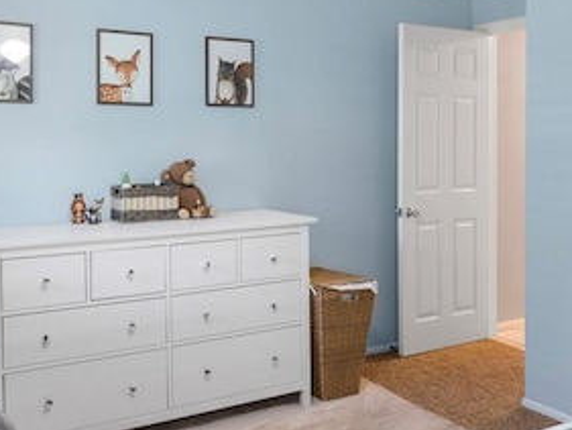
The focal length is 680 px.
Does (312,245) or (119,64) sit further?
(312,245)

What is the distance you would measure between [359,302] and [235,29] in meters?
1.60

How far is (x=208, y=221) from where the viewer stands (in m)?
3.31

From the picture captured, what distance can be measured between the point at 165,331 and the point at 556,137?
6.66 feet

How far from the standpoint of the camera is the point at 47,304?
9.06 ft

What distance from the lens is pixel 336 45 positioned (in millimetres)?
4007

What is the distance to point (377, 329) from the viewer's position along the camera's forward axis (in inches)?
168

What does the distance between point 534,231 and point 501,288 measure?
5.43ft

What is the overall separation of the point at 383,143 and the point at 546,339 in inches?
58.8

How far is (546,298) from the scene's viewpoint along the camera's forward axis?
3387mm

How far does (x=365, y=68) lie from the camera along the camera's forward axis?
13.5ft

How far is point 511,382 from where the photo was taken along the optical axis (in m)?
3.85

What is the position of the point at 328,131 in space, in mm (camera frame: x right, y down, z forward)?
(252, -506, 4049)

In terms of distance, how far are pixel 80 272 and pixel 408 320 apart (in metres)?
2.15

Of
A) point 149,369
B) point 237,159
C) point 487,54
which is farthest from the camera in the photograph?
point 487,54

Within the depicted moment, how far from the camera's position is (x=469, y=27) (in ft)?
14.9

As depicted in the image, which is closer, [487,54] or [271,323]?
[271,323]

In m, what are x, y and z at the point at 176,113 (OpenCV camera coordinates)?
(-0.58, -0.54, 3.51)

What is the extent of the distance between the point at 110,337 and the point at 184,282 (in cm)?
40

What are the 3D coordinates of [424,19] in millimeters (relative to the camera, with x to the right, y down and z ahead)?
(887, -1262, 4310)

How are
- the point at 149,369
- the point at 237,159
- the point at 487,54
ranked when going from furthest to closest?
1. the point at 487,54
2. the point at 237,159
3. the point at 149,369

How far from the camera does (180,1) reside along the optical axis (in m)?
3.45

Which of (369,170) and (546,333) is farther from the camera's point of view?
(369,170)
